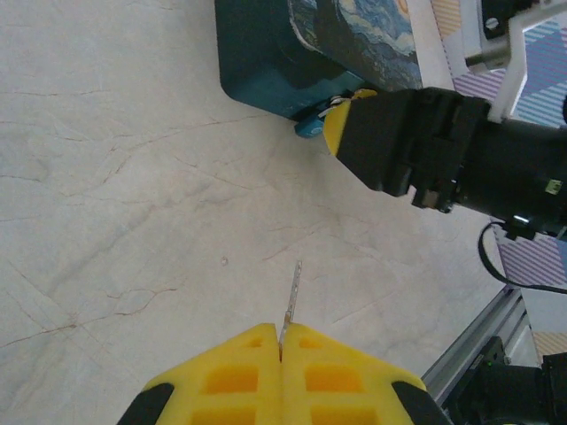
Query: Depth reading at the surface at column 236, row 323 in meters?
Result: I'd estimate 0.213 metres.
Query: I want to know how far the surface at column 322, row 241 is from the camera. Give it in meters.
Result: Close to 0.287 metres.
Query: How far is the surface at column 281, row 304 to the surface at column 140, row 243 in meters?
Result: Roughly 0.106 metres.
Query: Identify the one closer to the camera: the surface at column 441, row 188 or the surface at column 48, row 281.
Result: The surface at column 48, row 281 is the nearer one.
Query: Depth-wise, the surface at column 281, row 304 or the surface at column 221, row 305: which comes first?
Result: The surface at column 221, row 305, it seems.
